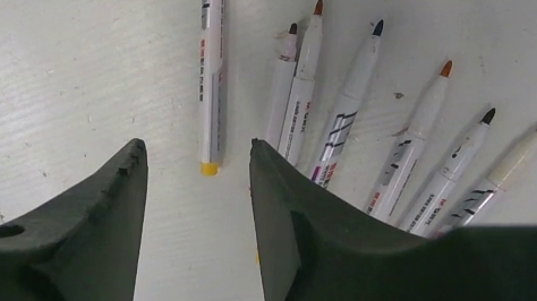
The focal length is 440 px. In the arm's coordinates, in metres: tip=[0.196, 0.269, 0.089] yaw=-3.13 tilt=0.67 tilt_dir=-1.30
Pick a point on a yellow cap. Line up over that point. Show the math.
Yellow cap: at (210, 170)
Going straight down, the gripper lands at: (229, 100)
Offset right in the picture ≈ -0.007 m
Offset up in the picture ≈ -0.034 m
Picture right, in the arm's axes = (cos(yaw), sin(yaw)) = (cos(-3.13), sin(-3.13)) = (-1.000, -0.012)
Picture up, in the arm's axes = (-sin(yaw), cos(yaw)) = (0.012, -1.000)
Move = offset right * picture right + offset up * picture up = -0.007 * (-1.000, -0.012) + (-0.034) * (0.012, -1.000) = (0.007, 0.034) m
Goal = tip + move = (0.196, 0.269) + (0.007, 0.034) = (0.203, 0.303) m
Distance to move = sqrt(0.007^2 + 0.034^2) = 0.035 m
Lined up before the move (within 0.02 m)? 0.035 >= 0.02, so no
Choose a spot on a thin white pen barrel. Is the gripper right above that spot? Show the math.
Thin white pen barrel: at (403, 156)
Going straight down, the gripper lands at: (229, 100)
Offset right in the picture ≈ 0.082 m
Offset up in the picture ≈ -0.021 m
Picture right, in the arm's axes = (cos(yaw), sin(yaw)) = (cos(-3.13), sin(-3.13)) = (-1.000, -0.012)
Picture up, in the arm's axes = (-sin(yaw), cos(yaw)) = (0.012, -1.000)
Move = offset right * picture right + offset up * picture up = 0.082 * (-1.000, -0.012) + (-0.021) * (0.012, -1.000) = (-0.082, 0.020) m
Goal = tip + move = (0.196, 0.269) + (-0.082, 0.020) = (0.114, 0.289) m
Distance to move = sqrt((-0.082)^2 + 0.020^2) = 0.084 m
Lined up (within 0.02 m)? 0.084 >= 0.02, so no
